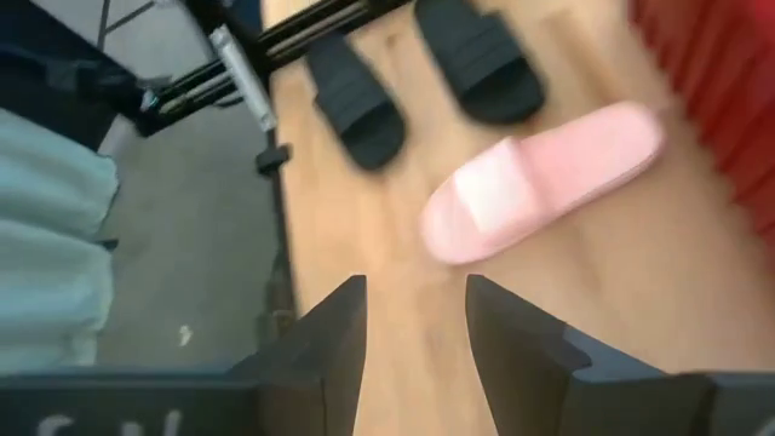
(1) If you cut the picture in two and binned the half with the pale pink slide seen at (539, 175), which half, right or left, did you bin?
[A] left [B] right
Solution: B
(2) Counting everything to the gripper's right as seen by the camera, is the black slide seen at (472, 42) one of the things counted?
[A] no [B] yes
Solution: B
